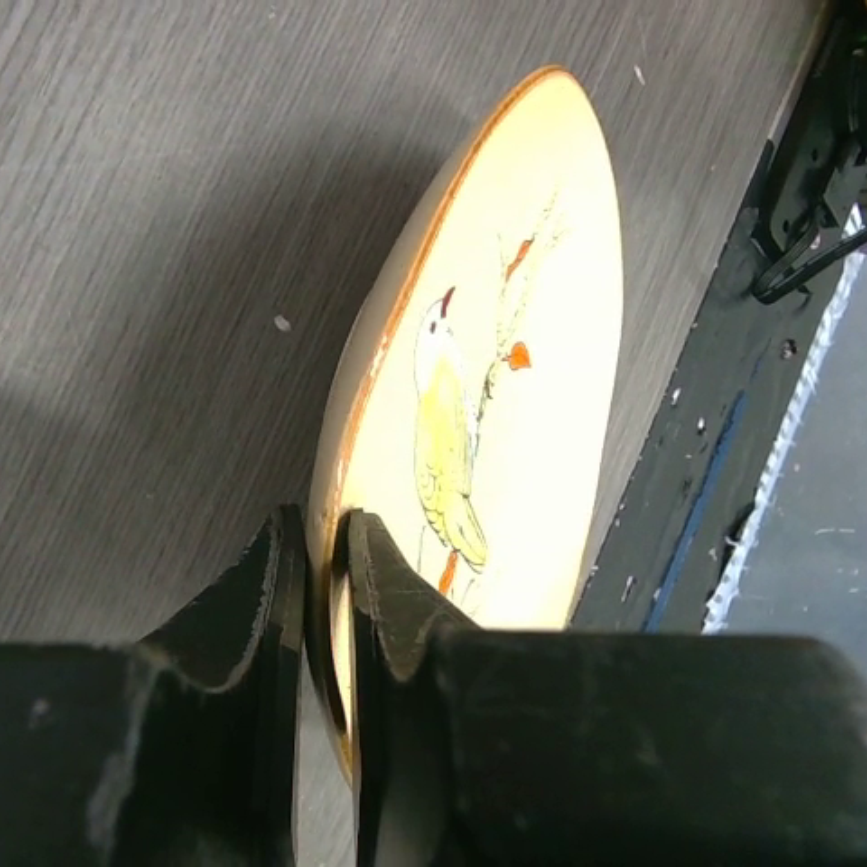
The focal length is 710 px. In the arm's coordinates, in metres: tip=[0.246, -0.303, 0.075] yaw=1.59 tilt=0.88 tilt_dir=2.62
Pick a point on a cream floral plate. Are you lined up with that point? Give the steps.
Cream floral plate: at (465, 428)
Where the gripper would land if lowered vertically: (208, 473)
Offset right in the picture ~ 0.067 m
Offset up in the picture ~ 0.012 m
Picture right, in the arm's axes = (cos(yaw), sin(yaw)) = (cos(1.59), sin(1.59)) = (-0.019, 1.000)
Picture up, in the arm's axes = (-sin(yaw), cos(yaw)) = (-1.000, -0.019)
Move = offset right * picture right + offset up * picture up = 0.067 * (-0.019, 1.000) + 0.012 * (-1.000, -0.019) = (-0.013, 0.067) m
New position = tip + move = (0.246, -0.303) + (-0.013, 0.067) = (0.233, -0.236) m
Length of the move = sqrt((-0.013)**2 + 0.067**2) = 0.068 m
Lined up (within 0.02 m)? 0.068 >= 0.02, so no
